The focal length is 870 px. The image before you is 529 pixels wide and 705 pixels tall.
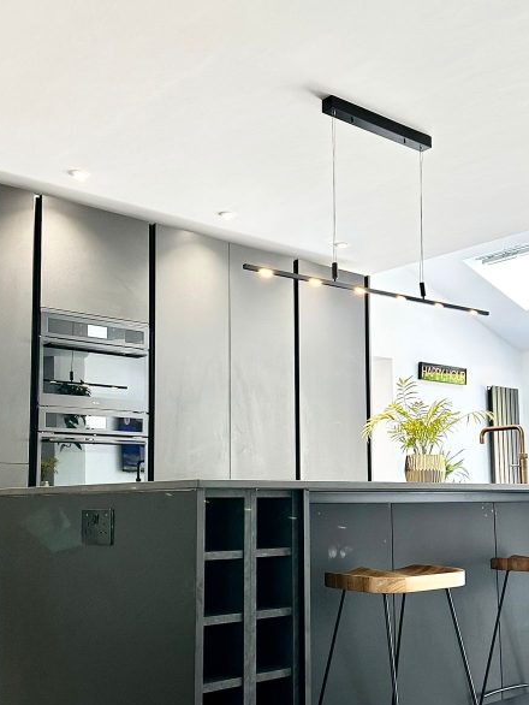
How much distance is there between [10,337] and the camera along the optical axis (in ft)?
15.5

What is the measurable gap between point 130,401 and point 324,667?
2768 mm

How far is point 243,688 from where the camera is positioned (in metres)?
2.12

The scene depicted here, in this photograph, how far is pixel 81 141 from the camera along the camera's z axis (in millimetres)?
4267

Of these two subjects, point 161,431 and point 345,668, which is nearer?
point 345,668

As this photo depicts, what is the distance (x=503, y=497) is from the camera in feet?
10.8

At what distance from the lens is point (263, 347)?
583 centimetres

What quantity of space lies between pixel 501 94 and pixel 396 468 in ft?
15.8

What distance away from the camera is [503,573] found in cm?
331

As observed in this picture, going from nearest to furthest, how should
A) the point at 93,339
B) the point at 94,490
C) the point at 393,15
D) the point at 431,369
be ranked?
the point at 94,490, the point at 393,15, the point at 93,339, the point at 431,369

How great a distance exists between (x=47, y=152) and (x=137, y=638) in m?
2.87

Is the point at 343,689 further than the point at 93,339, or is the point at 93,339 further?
the point at 93,339

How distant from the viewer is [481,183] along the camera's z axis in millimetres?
4733

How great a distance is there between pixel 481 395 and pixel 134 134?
5.49 m

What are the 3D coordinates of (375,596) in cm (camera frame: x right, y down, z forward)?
(37, 81, 284)

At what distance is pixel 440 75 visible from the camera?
357cm

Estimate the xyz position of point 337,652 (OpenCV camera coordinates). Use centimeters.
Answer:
(23, 95, 270)

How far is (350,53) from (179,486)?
80.0 inches

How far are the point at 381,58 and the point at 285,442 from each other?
297cm

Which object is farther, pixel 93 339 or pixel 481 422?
pixel 481 422

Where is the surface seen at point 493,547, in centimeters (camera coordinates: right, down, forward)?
(89, 76, 328)

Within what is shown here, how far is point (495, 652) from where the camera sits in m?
3.21

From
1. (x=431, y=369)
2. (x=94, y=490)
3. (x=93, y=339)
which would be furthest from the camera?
(x=431, y=369)
